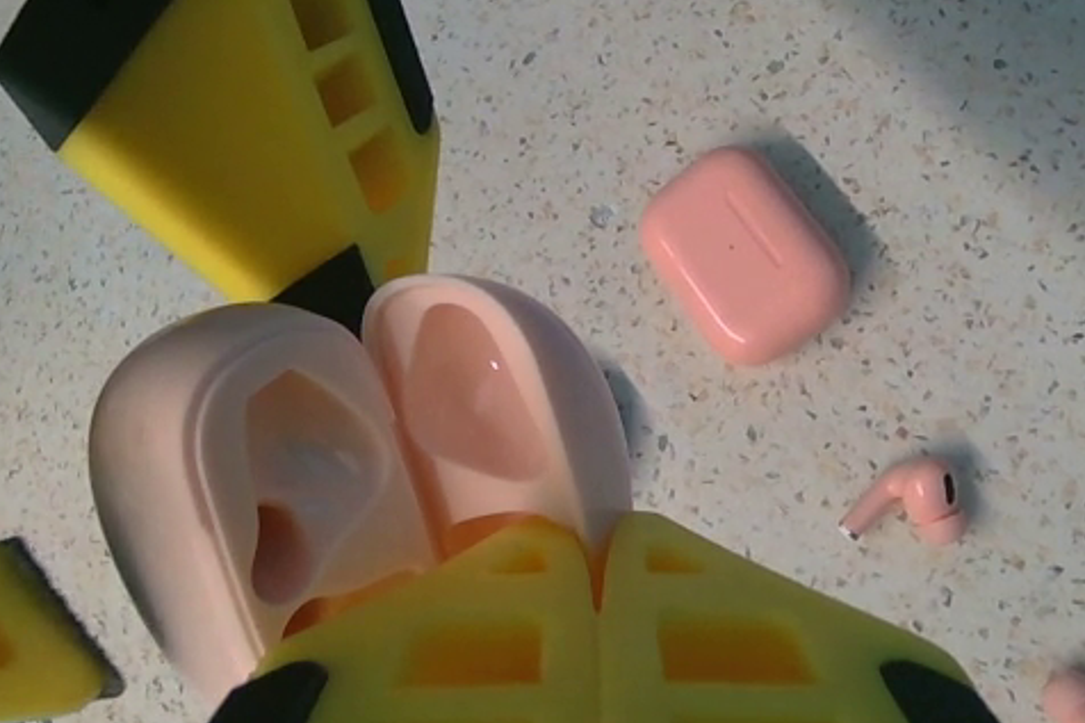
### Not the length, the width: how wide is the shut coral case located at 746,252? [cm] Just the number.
5.8

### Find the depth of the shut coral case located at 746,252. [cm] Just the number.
24.4

